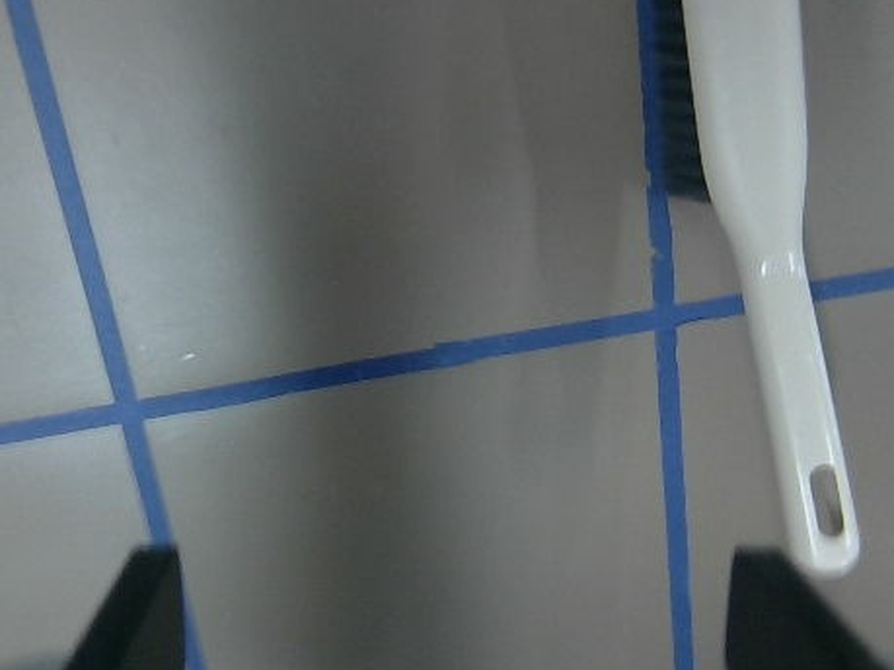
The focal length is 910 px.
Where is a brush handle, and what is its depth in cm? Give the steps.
Position in the image: (813, 478)
Opposite edges: (771, 257), (830, 575)
Size in pixels = √((830 - 771)² + (575 - 257)²) = 323 px
Physical size ≈ 12.2 cm
Depth = focal length × physical size / size in pixels = 910 × 12.2 / 323 = 34.4 cm
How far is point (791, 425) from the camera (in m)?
0.340
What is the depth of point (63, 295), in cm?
38.3
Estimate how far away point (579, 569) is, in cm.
44.0
